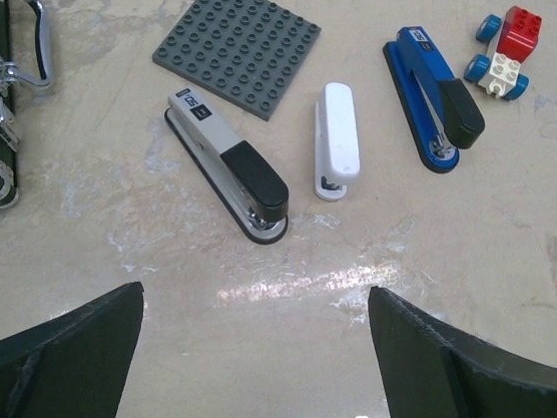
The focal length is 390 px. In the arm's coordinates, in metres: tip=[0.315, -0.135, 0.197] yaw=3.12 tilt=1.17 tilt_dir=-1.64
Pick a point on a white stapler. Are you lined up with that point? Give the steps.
White stapler: at (336, 130)
Where the gripper would land if lowered vertically: (234, 330)
Error right in the image ≈ 0.078 m
Error up in the image ≈ 0.164 m
Image right, in the arm's axes = (cos(yaw), sin(yaw)) = (cos(3.12), sin(3.12)) = (-1.000, 0.022)
Image up, in the arm's axes = (-sin(yaw), cos(yaw)) = (-0.022, -1.000)
Move = error right × image right + error up × image up = 0.078 × (-1.000, 0.022) + 0.164 × (-0.022, -1.000) = (-0.082, -0.162) m
New position = tip + move = (0.315, -0.135) + (-0.082, -0.162) = (0.233, -0.297) m
Distance to move = √((-0.082)² + (-0.162)²) = 0.182 m
Lined up (within 0.02 m)? 0.182 ≥ 0.02, so no
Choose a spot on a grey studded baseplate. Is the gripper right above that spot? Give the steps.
Grey studded baseplate: at (237, 45)
Where the gripper would land if lowered vertically: (234, 330)
Error right in the image ≈ -0.008 m
Error up in the image ≈ 0.276 m
Image right, in the arm's axes = (cos(yaw), sin(yaw)) = (cos(3.12), sin(3.12)) = (-1.000, 0.022)
Image up, in the arm's axes = (-sin(yaw), cos(yaw)) = (-0.022, -1.000)
Move = error right × image right + error up × image up = -0.008 × (-1.000, 0.022) + 0.276 × (-0.022, -1.000) = (0.002, -0.276) m
New position = tip + move = (0.315, -0.135) + (0.002, -0.276) = (0.317, -0.411) m
Distance to move = √(0.002² + (-0.276)²) = 0.276 m
Lined up (within 0.02 m)? 0.276 ≥ 0.02, so no
